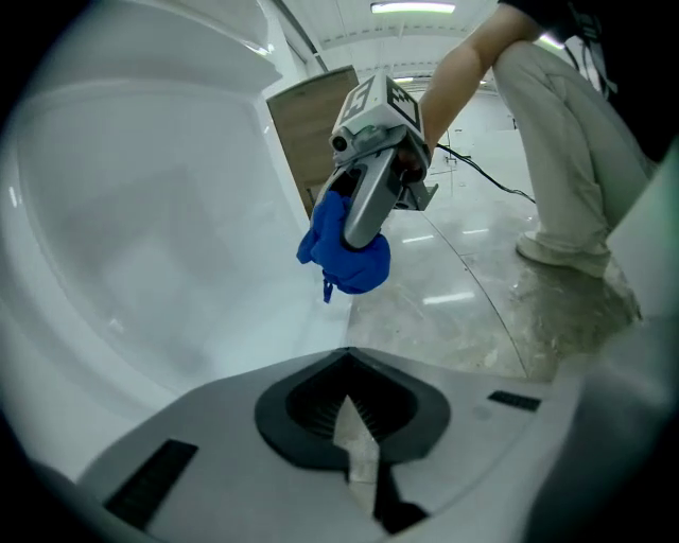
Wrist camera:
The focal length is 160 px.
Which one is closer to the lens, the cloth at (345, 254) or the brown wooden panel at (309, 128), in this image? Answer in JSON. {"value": "cloth"}
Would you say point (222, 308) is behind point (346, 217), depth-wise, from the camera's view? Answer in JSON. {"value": true}
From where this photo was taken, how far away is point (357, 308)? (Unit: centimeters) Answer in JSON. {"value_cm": 30.8}
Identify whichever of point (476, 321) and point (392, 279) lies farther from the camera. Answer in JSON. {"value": "point (392, 279)"}
